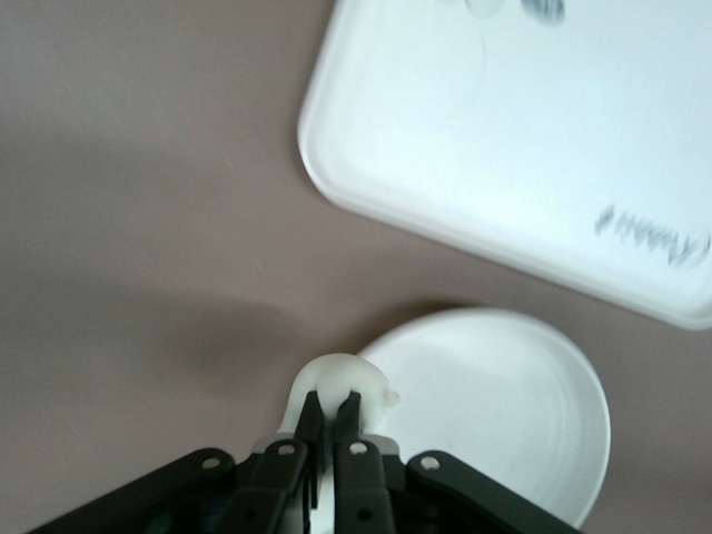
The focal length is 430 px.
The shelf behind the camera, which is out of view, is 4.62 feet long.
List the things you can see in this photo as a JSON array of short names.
["black gripper", "white rounded object", "round white plate", "white tray with rounded corners", "brownish-grey surface"]
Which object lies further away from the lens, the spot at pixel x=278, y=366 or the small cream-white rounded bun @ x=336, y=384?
The spot at pixel x=278, y=366.
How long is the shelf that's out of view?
4.62 feet
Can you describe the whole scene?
The camera looks down at a plain brownish-grey surface with a round white plate near the bottom and a white, round-cornered tray at the upper right. A black gripper reaches in from the bottom edge, with its tips at a smooth off-white rounded object next to the plate. The tray has some faint dark markings on it, and soft shadows fall across the surface.
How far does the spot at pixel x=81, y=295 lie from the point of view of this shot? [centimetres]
~22.6 cm.
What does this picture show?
A black gripper is at a pale rounded object beside a round white plate, with a white tray nearby on a brownish-grey surface.
